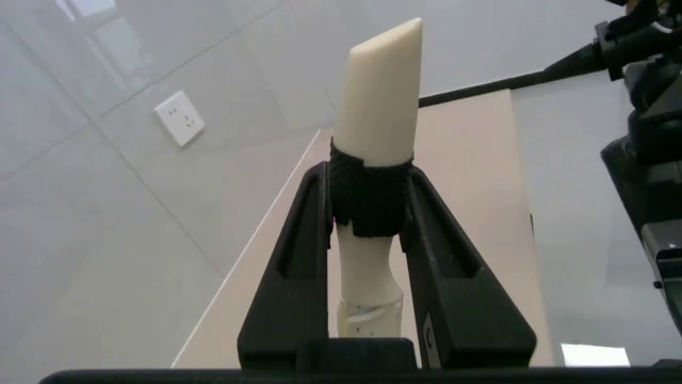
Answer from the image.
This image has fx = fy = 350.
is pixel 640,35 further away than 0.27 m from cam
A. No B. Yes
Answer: B.
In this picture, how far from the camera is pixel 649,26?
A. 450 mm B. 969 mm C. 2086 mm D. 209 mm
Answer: A.
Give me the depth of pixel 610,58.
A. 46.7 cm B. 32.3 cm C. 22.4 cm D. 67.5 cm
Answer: A.
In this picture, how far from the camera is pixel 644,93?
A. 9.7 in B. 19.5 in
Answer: B.
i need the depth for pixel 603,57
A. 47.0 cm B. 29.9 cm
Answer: A.
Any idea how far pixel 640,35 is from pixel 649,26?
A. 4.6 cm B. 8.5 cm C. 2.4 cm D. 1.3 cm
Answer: D.
